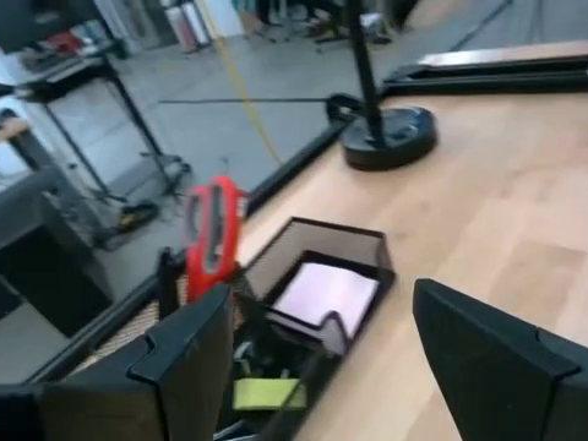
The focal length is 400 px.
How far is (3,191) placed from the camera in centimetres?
237.9

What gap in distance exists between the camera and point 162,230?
8.287 feet

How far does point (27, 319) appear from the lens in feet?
7.310

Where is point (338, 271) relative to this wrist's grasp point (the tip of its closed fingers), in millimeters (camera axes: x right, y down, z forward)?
(33, 27, 257)

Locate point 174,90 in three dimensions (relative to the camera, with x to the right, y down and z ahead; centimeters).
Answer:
(-160.3, -174.6, 528.1)

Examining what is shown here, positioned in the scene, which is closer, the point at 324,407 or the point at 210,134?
the point at 324,407

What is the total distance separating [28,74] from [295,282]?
2.947m

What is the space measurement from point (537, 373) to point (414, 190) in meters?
0.408

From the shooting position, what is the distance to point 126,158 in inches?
140.90

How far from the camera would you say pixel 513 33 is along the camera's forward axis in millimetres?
2966

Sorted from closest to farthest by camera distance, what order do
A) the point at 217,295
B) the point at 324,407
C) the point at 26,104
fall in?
the point at 217,295
the point at 324,407
the point at 26,104

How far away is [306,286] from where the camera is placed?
1.198ft

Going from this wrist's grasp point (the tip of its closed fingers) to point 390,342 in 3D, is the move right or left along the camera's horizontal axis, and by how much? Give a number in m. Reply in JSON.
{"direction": "right", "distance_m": 0.066}

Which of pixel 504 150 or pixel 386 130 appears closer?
pixel 504 150

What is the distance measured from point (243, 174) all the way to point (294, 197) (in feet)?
7.534

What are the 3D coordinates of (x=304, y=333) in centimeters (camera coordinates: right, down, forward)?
(0.7, 8.4, 29.3)

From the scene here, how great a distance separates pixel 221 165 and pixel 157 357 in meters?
3.033

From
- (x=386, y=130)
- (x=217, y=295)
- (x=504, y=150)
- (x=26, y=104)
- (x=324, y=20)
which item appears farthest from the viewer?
(x=324, y=20)

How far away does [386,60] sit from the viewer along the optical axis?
11.625ft

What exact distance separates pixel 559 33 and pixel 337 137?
111.93 inches

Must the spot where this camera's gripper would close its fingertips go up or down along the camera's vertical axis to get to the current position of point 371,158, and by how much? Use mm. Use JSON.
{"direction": "up", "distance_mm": 98}

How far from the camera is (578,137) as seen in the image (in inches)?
16.99

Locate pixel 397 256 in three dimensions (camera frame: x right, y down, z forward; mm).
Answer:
(97, 34, 377)

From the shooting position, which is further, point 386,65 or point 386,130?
point 386,65

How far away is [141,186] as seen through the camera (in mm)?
3090

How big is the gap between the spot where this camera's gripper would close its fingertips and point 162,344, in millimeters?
51

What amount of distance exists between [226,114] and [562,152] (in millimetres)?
3855
